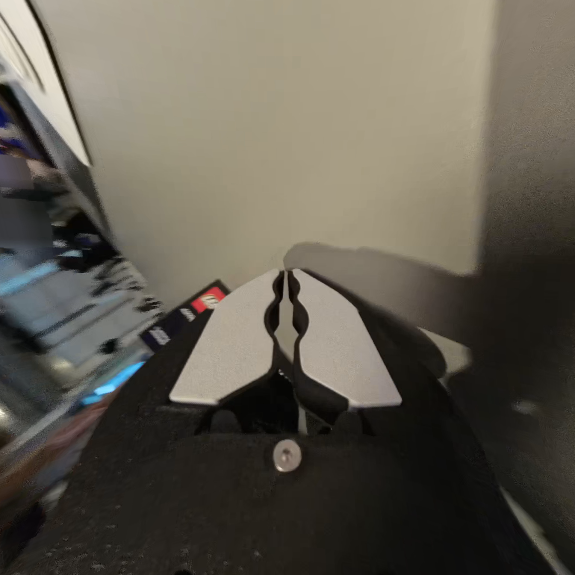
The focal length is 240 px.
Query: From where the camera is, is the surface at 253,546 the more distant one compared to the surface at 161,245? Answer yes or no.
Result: no
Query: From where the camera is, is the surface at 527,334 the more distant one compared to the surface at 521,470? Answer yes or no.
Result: no
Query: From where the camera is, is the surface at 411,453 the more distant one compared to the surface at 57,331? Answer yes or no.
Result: no
